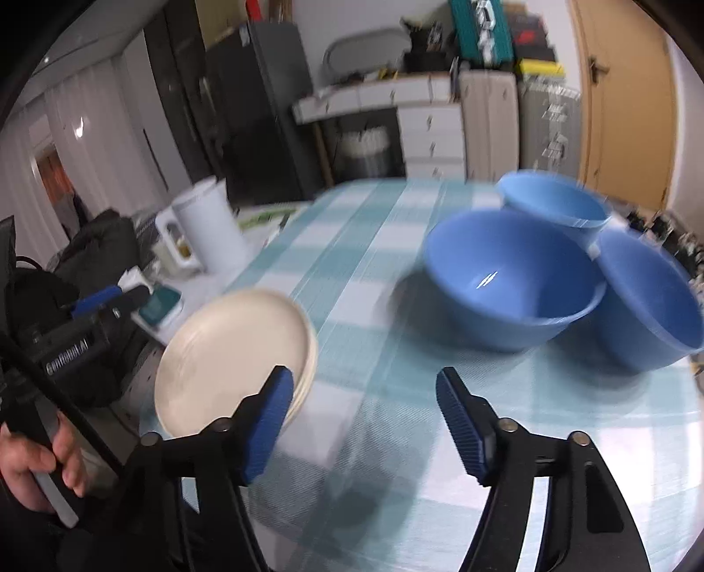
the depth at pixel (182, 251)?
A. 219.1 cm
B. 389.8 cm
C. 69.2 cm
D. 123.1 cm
C
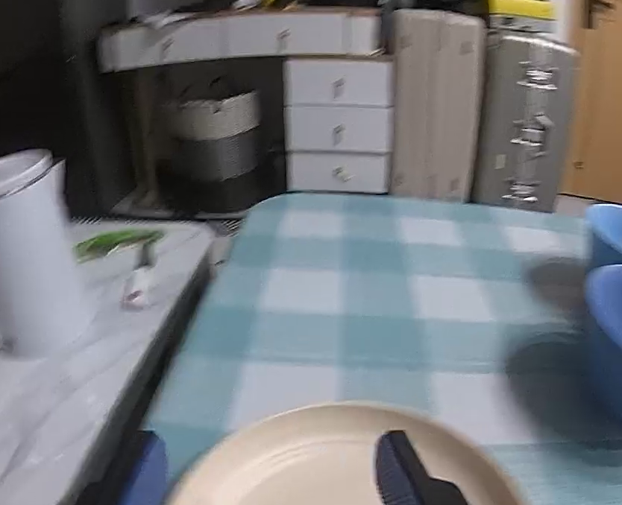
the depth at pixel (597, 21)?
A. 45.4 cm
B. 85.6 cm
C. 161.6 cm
C
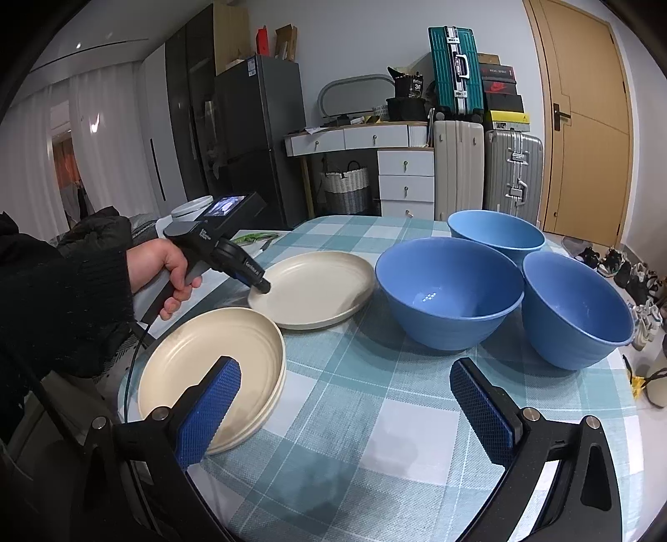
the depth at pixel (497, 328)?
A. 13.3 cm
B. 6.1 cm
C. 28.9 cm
C
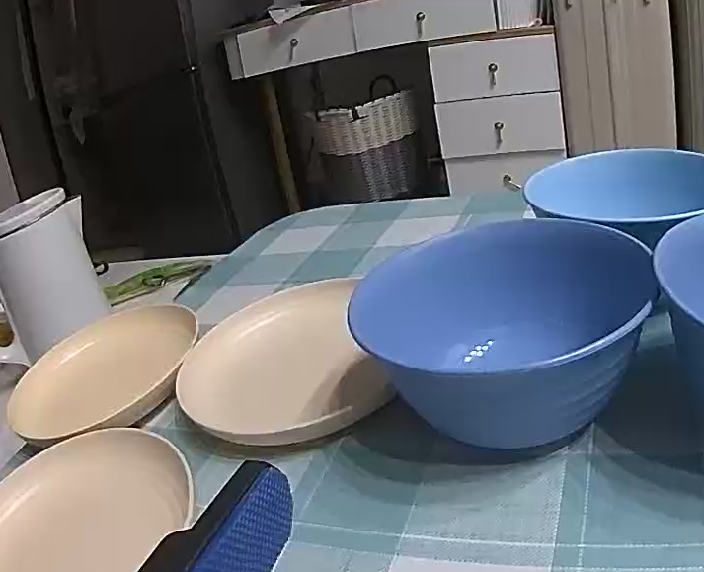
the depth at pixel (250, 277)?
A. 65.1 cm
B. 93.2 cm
A
